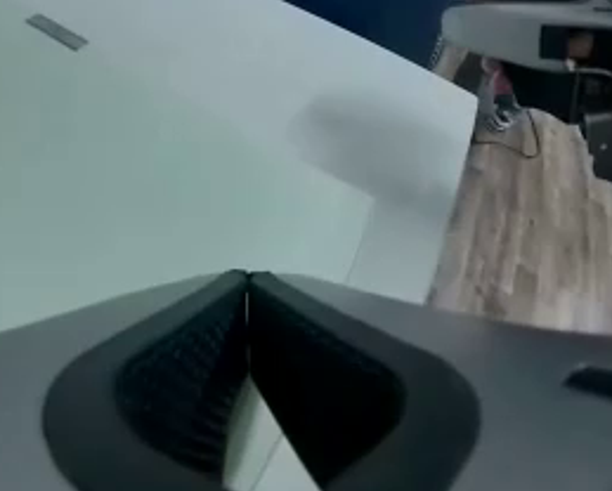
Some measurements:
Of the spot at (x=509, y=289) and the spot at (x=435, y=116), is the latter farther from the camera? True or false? False.
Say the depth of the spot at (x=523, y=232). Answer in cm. 132.5 cm.
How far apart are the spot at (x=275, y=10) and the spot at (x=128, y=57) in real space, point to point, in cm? 16.9 cm.
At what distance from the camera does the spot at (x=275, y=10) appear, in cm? 31.1 cm.
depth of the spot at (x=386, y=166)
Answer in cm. 25.8 cm.
